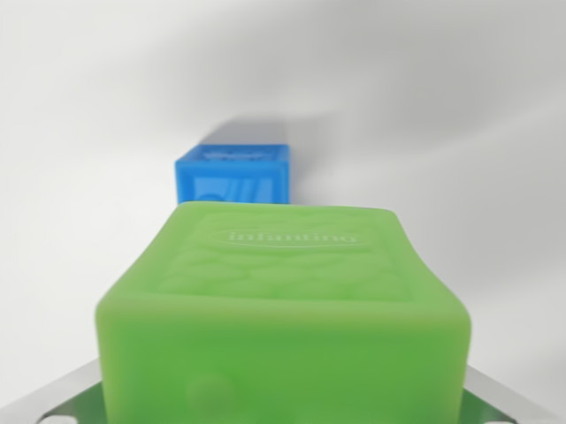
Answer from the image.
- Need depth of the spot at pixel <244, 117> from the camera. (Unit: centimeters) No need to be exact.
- 25 centimeters.
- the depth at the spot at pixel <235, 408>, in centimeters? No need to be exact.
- 7 centimeters.
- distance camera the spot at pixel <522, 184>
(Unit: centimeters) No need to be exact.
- 26 centimeters.
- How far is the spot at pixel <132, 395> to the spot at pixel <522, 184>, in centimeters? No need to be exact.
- 25 centimeters.
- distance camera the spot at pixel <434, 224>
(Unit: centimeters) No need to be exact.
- 27 centimeters.
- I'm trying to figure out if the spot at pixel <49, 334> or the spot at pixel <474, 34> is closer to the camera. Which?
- The spot at pixel <474, 34>.
